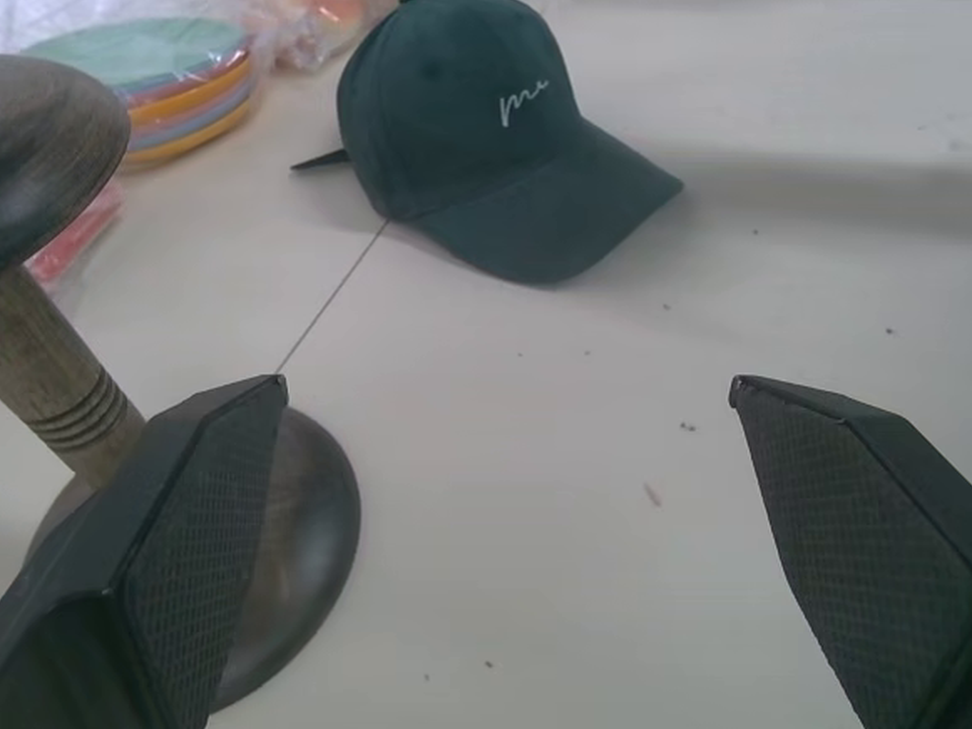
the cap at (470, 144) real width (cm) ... 20.7
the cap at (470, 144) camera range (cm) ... 40.9
